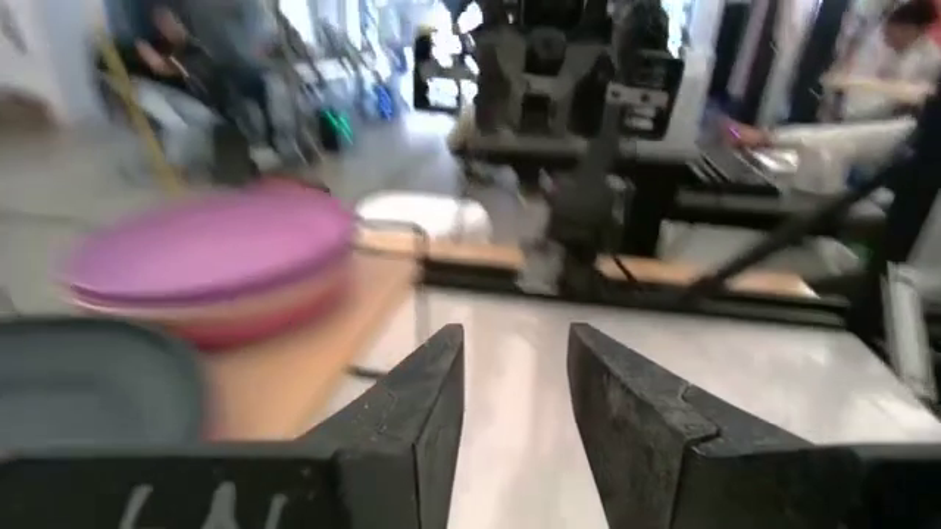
The planar move that aligns the end effector with the black plate at 88,385 is 0.23 m left and 0.10 m down.
Only counting the approach direction, the black plate at 88,385 is forward of the fingertip plane by 0.13 m.
